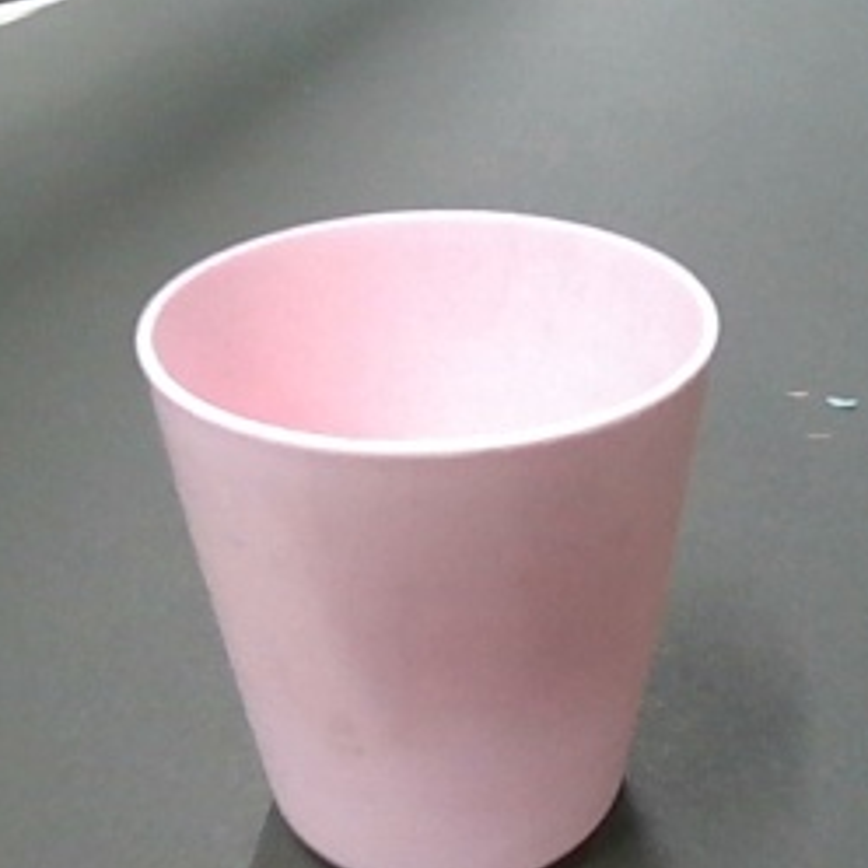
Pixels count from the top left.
The longest measurement of the pink cup is around 10.0 centimeters.
The pink cup is approximately 6.5 centimeters in width.
The image puts the pink cup at a depth of 22.5 centimeters.
